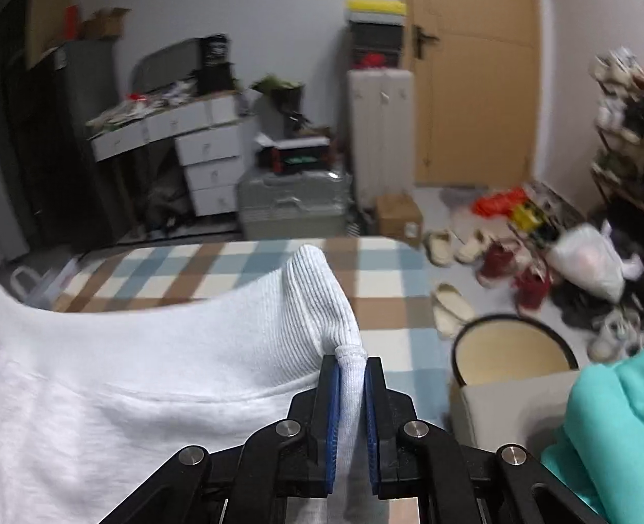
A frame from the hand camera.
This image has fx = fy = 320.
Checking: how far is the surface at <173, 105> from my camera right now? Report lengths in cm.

134cm

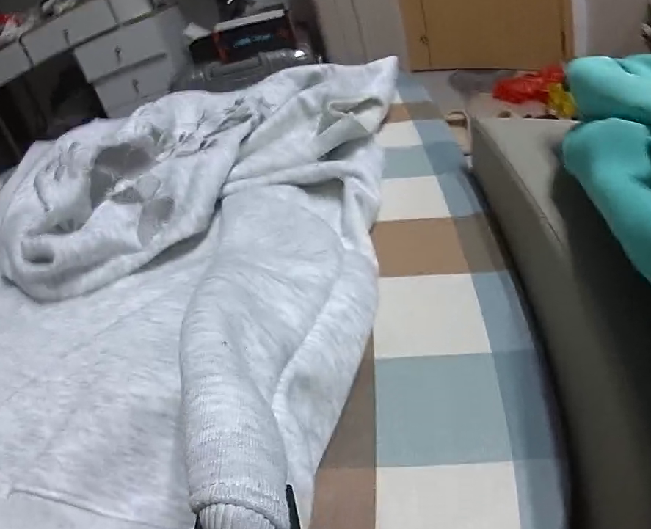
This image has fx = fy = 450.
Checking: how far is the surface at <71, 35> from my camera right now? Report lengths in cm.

131cm

